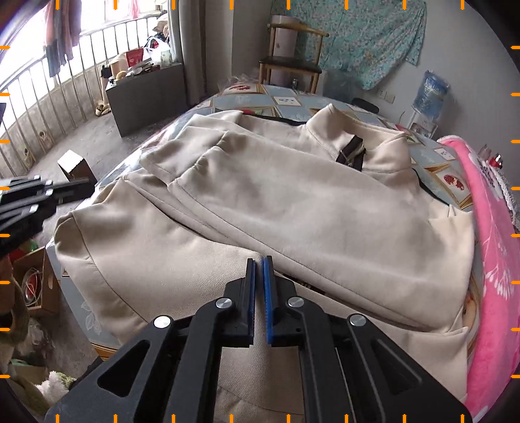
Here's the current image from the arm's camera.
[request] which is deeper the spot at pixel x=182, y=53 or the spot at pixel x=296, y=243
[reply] Looks like the spot at pixel x=182, y=53.
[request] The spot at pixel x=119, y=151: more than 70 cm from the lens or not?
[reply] yes
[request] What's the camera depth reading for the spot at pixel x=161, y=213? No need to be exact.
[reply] I'd estimate 19 cm.
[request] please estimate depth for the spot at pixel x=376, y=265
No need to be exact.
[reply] Approximately 16 cm.
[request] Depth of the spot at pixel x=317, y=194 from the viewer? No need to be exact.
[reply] Maybe 22 cm.
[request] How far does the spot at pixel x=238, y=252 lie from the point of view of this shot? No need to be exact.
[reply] It's about 17 cm away.
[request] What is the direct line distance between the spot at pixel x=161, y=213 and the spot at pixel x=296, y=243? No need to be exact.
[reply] Roughly 14 cm in a straight line.
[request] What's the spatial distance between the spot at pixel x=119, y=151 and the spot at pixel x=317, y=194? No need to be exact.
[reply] I'd say 134 cm.
